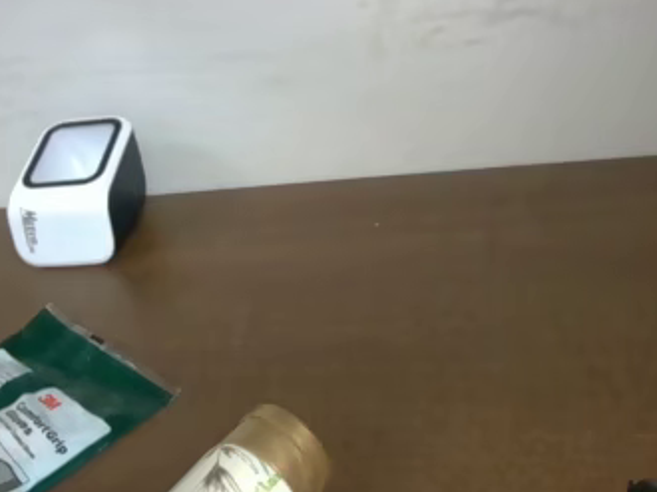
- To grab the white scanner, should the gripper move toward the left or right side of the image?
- left
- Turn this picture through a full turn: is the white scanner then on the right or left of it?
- left
